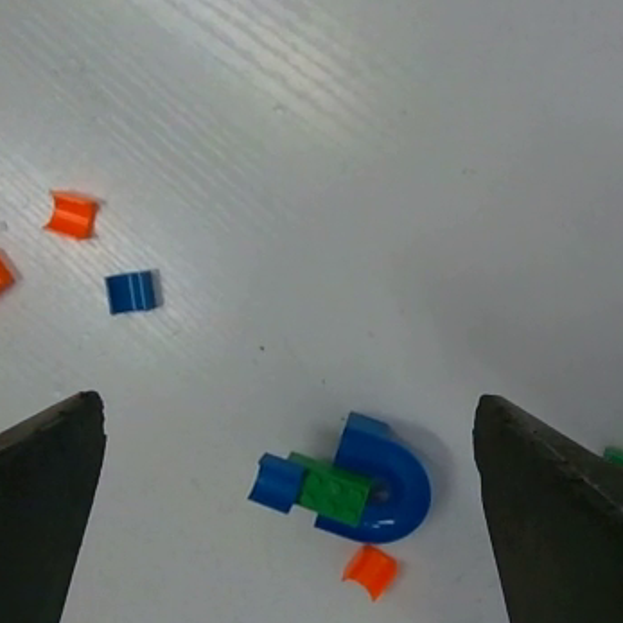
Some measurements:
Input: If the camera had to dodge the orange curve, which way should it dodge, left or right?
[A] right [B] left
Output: A
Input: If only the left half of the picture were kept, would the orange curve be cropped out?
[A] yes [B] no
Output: B
